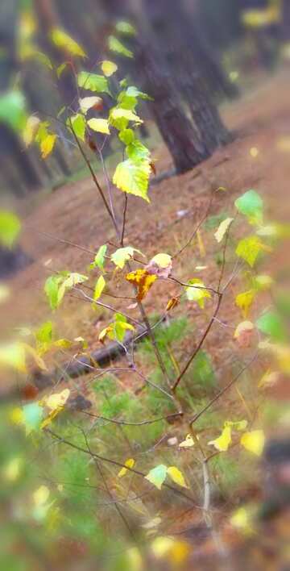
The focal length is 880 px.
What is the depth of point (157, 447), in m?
1.297
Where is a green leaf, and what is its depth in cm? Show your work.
Location: (133, 177)
Edges: (119, 163), (149, 201)
Apparent size = √((149 − 119)² + (201 − 163)²) = 48 px
Physical size ≈ 5.4 cm
Distance from the camera = focal length × physical size / apparent size = 880 × 5.4 / 48 = 99.0 cm
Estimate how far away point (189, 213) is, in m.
1.385
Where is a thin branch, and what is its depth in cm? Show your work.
Location: (94, 177)
Edges: (69, 118), (118, 235)
Apparent size = √((118 − 69)² + (235 − 118)²) = 127 px
Physical size ≈ 16.0 cm
Distance from the camera = focal length × physical size / apparent size = 880 × 16.0 / 127 = 110.9 cm
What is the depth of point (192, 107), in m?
1.315
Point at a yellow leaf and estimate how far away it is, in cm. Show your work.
Location: (66, 43)
Edges: (51, 31), (86, 56)
Apparent size = √((86 − 51)² + (56 − 31)²) = 43 px
Physical size ≈ 5.1 cm
Distance from the camera = focal length × physical size / apparent size = 880 × 5.1 / 43 = 104.4 cm
